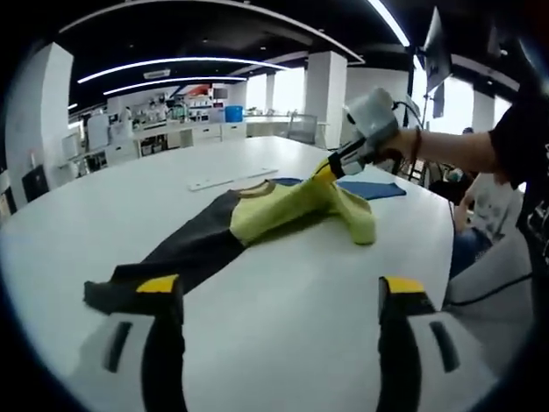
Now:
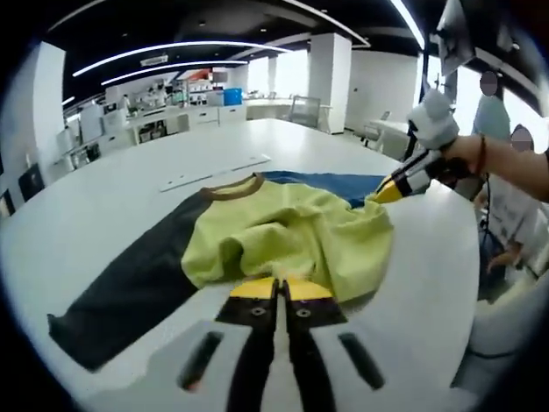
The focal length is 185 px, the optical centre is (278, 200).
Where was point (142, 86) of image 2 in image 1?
[143, 99]
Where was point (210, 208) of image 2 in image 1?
[240, 203]
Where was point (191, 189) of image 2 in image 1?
[219, 190]
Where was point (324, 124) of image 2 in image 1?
[321, 141]
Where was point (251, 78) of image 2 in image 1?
[249, 95]
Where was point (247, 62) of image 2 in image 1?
[246, 79]
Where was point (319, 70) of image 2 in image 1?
[316, 88]
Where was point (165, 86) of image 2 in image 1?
[166, 100]
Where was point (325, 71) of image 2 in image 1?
[321, 88]
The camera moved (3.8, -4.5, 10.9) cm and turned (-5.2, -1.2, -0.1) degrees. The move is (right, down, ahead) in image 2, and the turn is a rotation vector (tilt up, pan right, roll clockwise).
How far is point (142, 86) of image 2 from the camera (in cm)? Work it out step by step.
Match in image 1: (143, 99)
Lens distortion: too large to triangulate
Depth by eye ≈ 410.2 cm
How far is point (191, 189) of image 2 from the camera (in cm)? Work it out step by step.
Match in image 1: (219, 190)
Lens distortion: too large to triangulate
Depth by eye ≈ 36.0 cm
